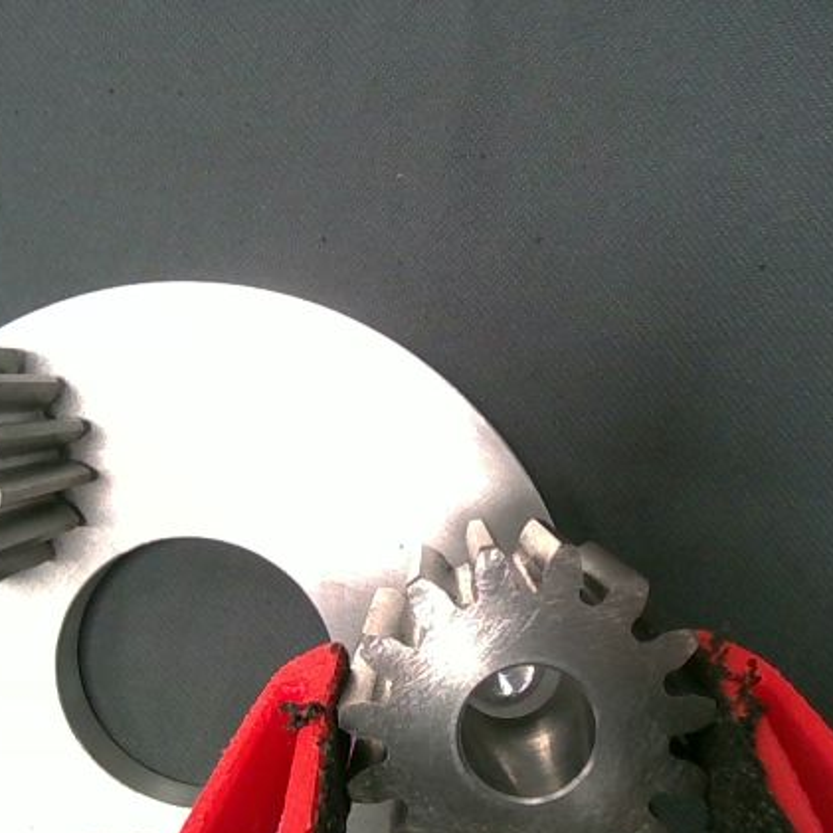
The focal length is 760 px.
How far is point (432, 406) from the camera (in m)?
0.131
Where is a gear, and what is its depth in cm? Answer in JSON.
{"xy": [509, 711], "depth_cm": 9.4}
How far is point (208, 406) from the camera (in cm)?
13.0
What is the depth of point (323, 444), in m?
0.131
